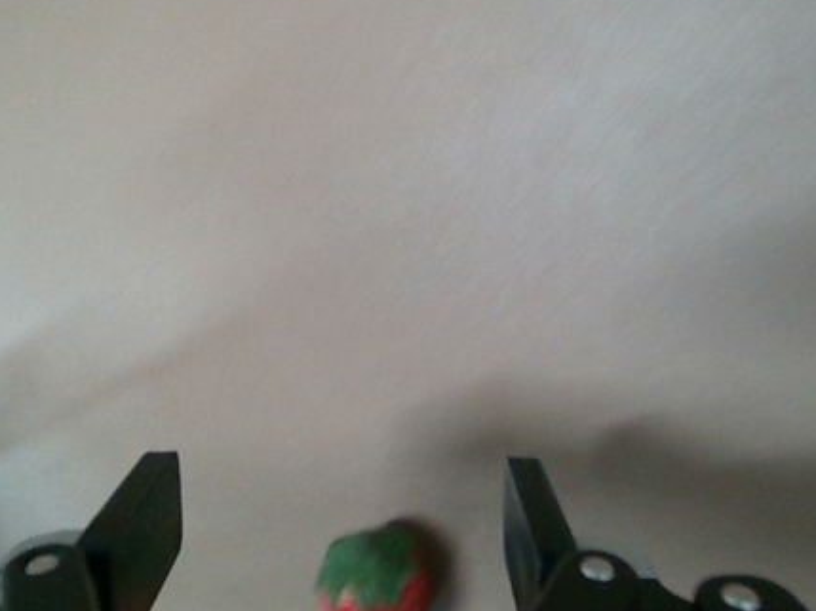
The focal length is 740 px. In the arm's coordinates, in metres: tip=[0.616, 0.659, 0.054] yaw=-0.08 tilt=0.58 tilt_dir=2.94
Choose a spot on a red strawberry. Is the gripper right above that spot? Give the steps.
Red strawberry: at (375, 587)
Going straight down, the gripper lands at: (460, 417)
Gap right in the image ≈ -0.018 m
Gap up in the image ≈ -0.048 m
Image right, in the arm's axes = (cos(yaw), sin(yaw)) = (cos(-0.08), sin(-0.08)) = (0.997, -0.080)
Image up, in the arm's axes = (-sin(yaw), cos(yaw)) = (0.080, 0.997)
Move = gap right × image right + gap up × image up = -0.018 × (0.997, -0.080) + (-0.048) × (0.080, 0.997) = (-0.022, -0.046) m
New position = tip + move = (0.616, 0.659) + (-0.022, -0.046) = (0.594, 0.613) m
Length of the move = √((-0.022)² + (-0.046)²) = 0.051 m
Lined up (within 0.02 m)? 0.051 ≥ 0.02, so no
